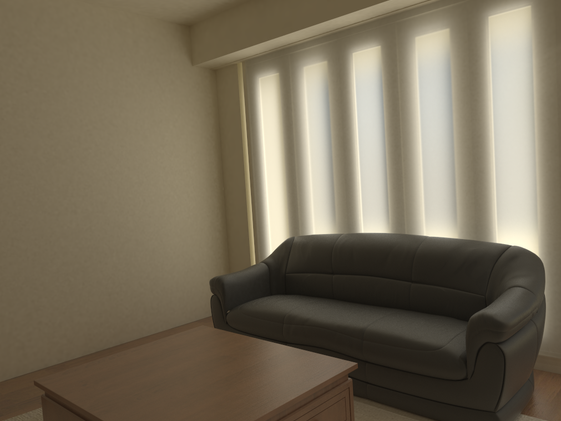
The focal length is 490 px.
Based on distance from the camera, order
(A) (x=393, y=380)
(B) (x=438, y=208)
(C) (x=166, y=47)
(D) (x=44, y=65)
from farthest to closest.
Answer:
(C) (x=166, y=47) > (D) (x=44, y=65) > (B) (x=438, y=208) > (A) (x=393, y=380)

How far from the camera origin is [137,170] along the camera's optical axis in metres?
4.57

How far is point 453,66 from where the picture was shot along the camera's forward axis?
350 cm

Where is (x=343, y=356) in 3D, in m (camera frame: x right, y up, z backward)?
(0.40, -0.92, -3.10)

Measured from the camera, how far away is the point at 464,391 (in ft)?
8.43

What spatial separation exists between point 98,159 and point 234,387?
2815mm

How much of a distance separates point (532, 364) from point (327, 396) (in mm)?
1331

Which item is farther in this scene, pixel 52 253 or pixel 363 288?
pixel 52 253

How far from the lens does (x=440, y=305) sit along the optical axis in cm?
323

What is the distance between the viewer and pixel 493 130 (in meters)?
3.35

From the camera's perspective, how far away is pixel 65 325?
407 centimetres

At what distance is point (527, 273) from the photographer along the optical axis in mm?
2949

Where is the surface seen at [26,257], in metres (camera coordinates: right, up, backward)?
(-1.99, -0.37, -3.85)

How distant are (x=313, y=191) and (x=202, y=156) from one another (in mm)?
1348

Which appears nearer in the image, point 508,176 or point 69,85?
point 508,176

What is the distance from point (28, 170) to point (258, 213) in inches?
83.0

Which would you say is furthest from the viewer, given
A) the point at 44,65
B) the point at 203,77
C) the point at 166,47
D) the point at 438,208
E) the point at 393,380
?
the point at 203,77

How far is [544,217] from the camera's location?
3180mm

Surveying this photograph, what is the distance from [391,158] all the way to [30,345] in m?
3.21

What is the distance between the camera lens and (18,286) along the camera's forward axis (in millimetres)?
3808

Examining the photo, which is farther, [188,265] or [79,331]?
[188,265]

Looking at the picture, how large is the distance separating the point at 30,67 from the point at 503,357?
3870 mm

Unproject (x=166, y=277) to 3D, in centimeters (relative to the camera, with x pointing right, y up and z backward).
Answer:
(-111, -65, -480)
